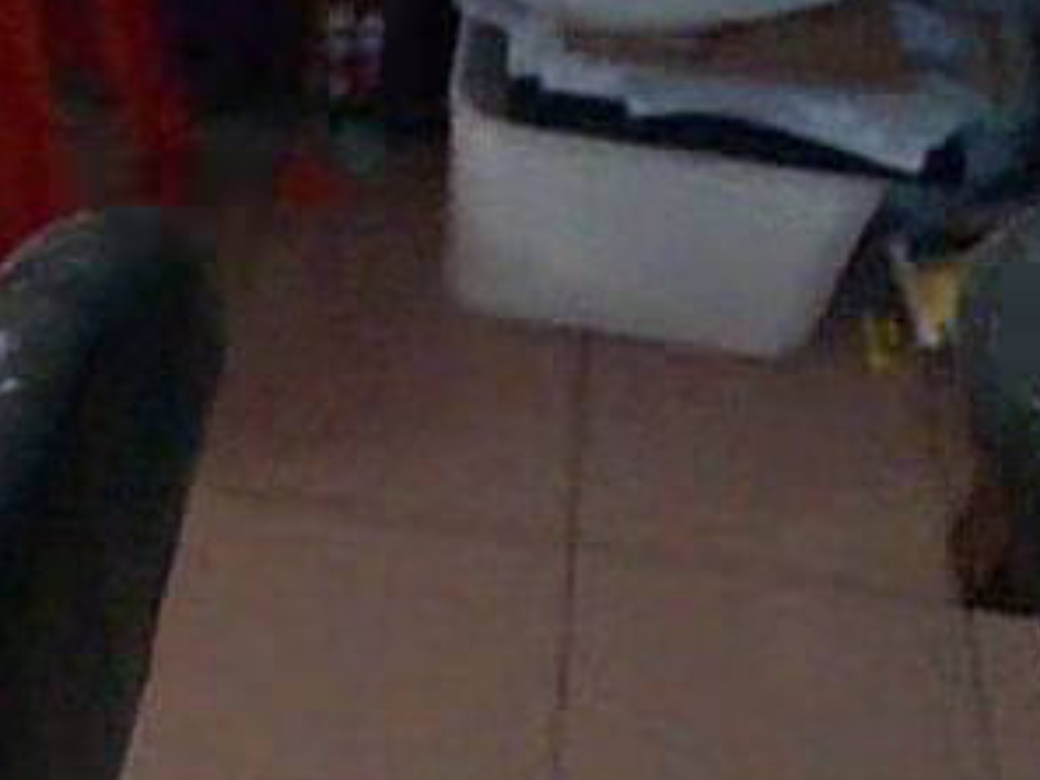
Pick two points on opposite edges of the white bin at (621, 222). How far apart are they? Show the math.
True size ≈ 28.3 cm
Opposite edges: (452, 155), (823, 303)
Size in the image = √((823 − 452)² + (303 − 155)²) = 399 px
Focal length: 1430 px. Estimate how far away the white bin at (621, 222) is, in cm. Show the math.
Depth = focal length × true size ÷ size in the image = 1430 × 28.3 ÷ 399 = 101.4 cm
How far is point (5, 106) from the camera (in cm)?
73.3
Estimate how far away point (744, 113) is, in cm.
89.5
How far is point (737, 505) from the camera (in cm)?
95.8
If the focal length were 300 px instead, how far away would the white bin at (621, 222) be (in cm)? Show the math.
Depth = focal length × true size ÷ size in the image = 300 × 28.3 ÷ 399 = 21.3 cm
